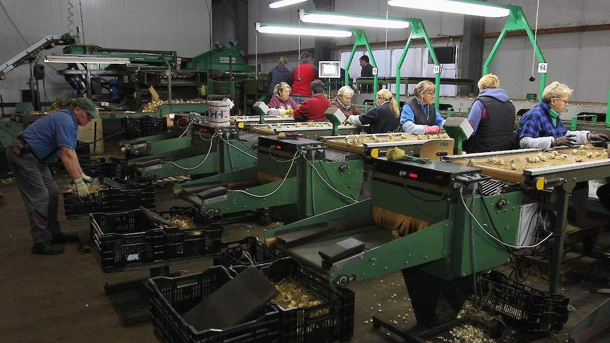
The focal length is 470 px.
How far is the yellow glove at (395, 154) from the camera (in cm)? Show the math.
Endpoints: (385, 155), (405, 152)
Actual size ≈ 11.4 cm
Apparent size = √((405 − 385)² + (155 − 152)²) = 20 px
Distance from the camera = focal length × actual size ÷ apparent size = 470 × 11.4 ÷ 20 = 267.9 cm
